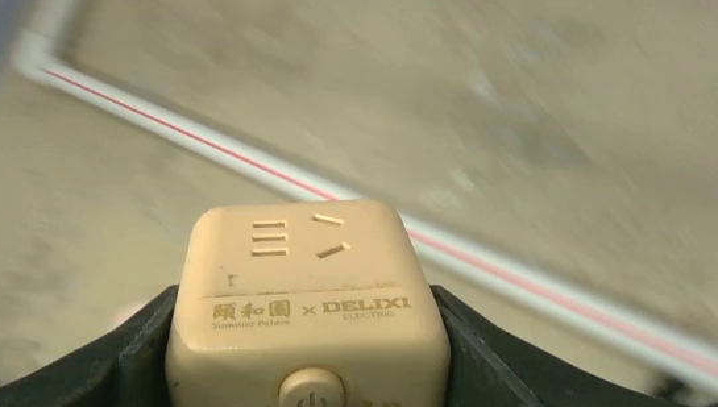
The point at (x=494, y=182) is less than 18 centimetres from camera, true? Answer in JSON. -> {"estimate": false}
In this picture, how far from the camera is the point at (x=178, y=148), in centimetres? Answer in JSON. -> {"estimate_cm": 52.3}
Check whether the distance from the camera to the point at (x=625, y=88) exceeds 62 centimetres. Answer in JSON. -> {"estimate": false}
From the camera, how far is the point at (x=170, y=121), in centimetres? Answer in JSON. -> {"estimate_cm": 50.1}
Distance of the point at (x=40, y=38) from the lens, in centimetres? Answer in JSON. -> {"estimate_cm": 57.2}
